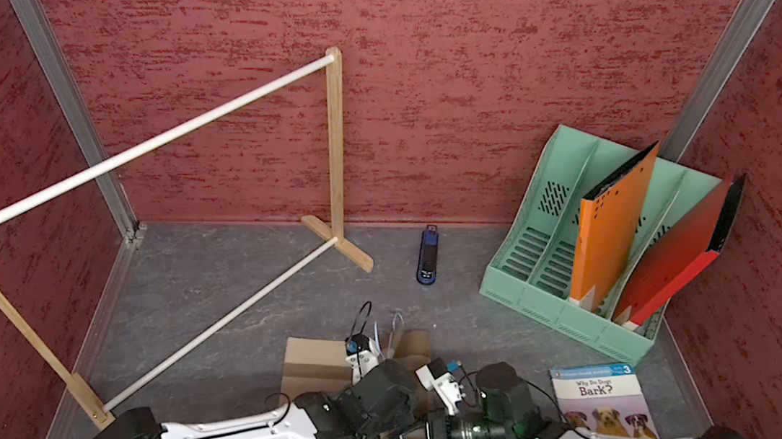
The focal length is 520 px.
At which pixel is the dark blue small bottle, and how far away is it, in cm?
(426, 272), 112.0 cm
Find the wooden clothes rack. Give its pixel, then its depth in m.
(99, 411), 0.896 m
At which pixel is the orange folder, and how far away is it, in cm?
(607, 222), 87.2 cm
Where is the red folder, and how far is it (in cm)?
(718, 209), 83.6 cm
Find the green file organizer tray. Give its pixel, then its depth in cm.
(529, 267), 115.1 cm
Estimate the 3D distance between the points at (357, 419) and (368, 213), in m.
0.685
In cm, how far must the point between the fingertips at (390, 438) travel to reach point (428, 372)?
11.8
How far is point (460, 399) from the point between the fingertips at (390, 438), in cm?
12.5
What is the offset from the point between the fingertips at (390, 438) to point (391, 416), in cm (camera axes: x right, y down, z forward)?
-0.9, -7.4, -14.3
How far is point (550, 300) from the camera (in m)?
0.996
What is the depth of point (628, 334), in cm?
95.5
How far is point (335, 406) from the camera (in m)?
0.664
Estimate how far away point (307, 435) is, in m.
0.578
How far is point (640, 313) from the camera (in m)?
0.924
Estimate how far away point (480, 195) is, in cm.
120.4
